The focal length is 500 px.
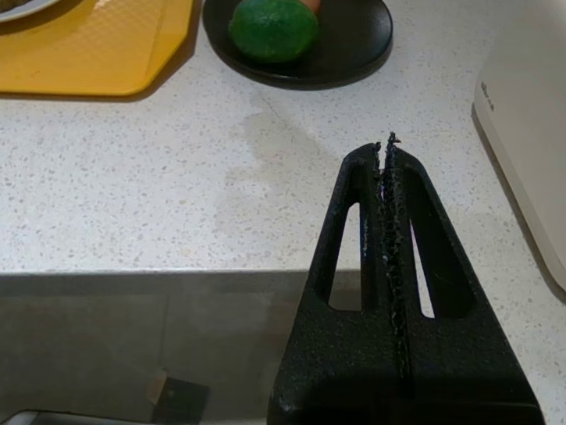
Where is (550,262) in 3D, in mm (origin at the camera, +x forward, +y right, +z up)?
(363, 202, -38)

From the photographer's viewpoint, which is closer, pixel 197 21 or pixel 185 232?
pixel 185 232

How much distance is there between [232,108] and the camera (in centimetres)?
47.0

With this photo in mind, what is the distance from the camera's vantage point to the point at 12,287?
0.379 metres

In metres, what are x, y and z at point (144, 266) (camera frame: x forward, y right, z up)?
(0.378, -0.099, -0.039)

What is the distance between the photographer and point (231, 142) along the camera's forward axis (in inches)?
17.63

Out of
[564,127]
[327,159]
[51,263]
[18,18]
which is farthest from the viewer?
[18,18]

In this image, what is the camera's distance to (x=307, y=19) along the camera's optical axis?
0.461 meters

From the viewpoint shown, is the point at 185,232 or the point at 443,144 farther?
the point at 443,144

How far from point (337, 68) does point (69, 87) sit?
25.0cm

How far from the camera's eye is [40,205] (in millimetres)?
406

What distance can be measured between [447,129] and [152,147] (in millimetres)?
270

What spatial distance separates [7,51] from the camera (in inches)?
19.63

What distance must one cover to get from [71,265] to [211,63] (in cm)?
23.9

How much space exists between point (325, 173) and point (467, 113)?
0.542 ft

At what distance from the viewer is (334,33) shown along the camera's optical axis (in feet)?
1.737

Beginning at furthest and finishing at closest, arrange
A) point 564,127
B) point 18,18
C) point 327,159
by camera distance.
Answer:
point 18,18 → point 327,159 → point 564,127

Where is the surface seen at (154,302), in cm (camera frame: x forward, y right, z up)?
(38.9, -9.4, -6.7)

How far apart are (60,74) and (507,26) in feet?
1.313

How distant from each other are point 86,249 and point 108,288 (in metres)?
0.033

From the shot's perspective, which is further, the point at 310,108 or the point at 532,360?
the point at 310,108

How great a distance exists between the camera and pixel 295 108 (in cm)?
47.4

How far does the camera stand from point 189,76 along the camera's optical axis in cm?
49.4
